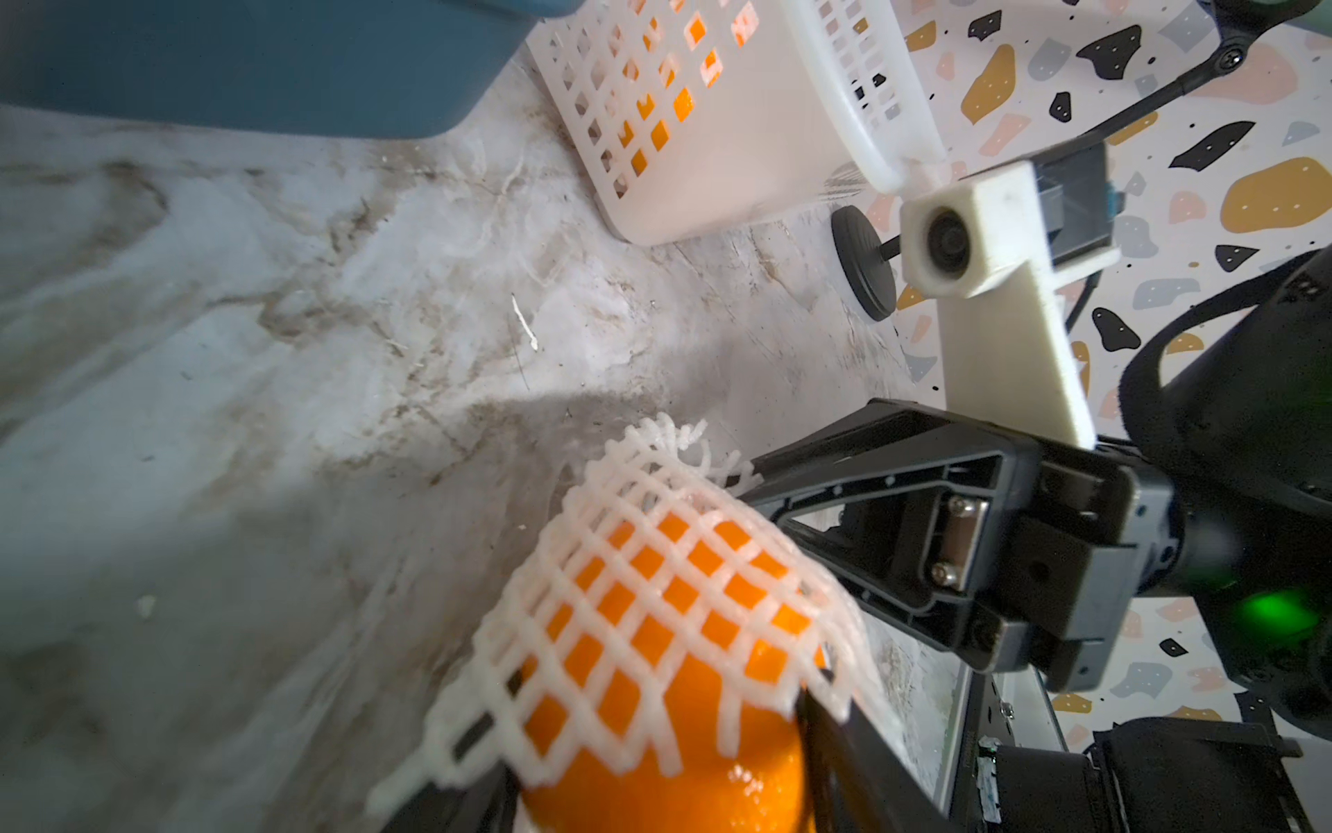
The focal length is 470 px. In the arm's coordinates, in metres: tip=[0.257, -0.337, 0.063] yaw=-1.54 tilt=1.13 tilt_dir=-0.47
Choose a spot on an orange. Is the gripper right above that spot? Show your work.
Orange: pixel (746, 793)
Where the gripper would land: (658, 697)
Offset right in the image ≈ -0.001 m
Offset up in the image ≈ -0.012 m
Image right, in the arm's axes = (cos(yaw), sin(yaw)) = (cos(-1.54), sin(-1.54)) = (0.031, -1.000)
Image up, in the arm's axes = (-sin(yaw), cos(yaw)) = (1.000, 0.031)
Move = offset right · image right + offset up · image up = -0.001 · (0.031, -1.000) + (-0.012) · (1.000, 0.031) = (-0.012, 0.001) m
New position = tip + move = (0.257, -0.337) + (-0.012, 0.001) = (0.245, -0.336) m
Length of the move = √((-0.012)² + 0.001²) = 0.012 m
Lined up (within 0.02 m)? 0.012 < 0.02, so yes
